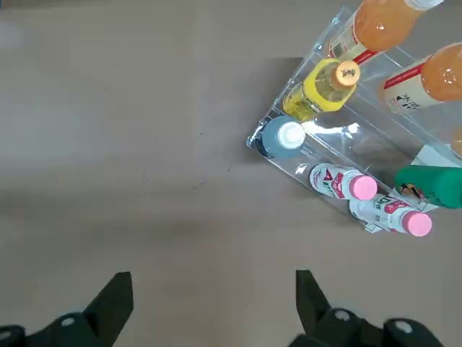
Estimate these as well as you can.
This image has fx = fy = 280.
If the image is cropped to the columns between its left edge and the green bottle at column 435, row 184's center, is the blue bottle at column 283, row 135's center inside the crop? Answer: yes
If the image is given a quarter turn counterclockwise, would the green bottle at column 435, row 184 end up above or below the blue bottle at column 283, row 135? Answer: above
